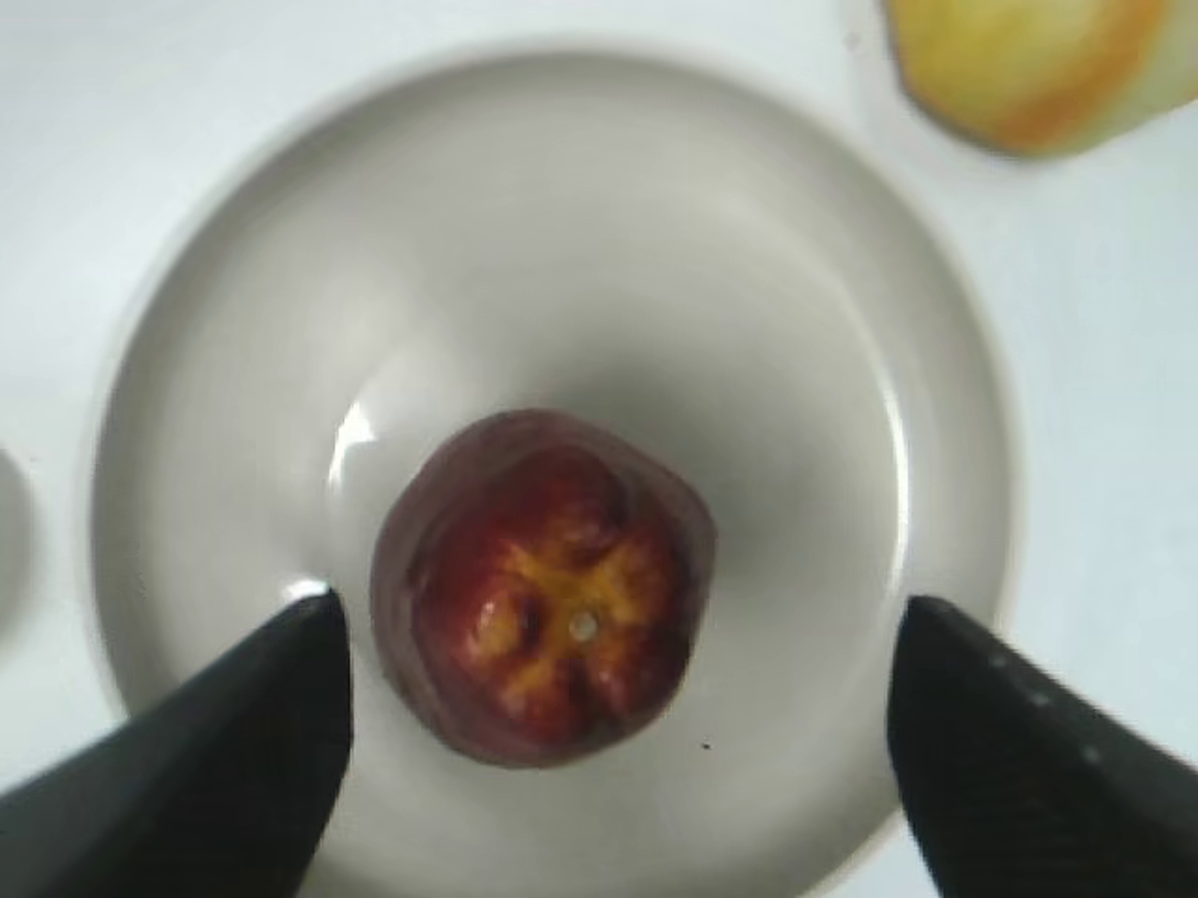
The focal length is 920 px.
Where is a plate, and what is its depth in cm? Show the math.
Position in the image: (807, 335)
Edge pixels: (96, 475), (1011, 475)
Apparent size = 1011 - 96 = 915 px
Actual size ≈ 24.9 cm
Depth = focal length × actual size / apparent size = 920 × 24.9 / 915 = 25.0 cm
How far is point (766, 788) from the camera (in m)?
0.26
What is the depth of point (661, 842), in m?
0.26
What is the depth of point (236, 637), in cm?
25.0
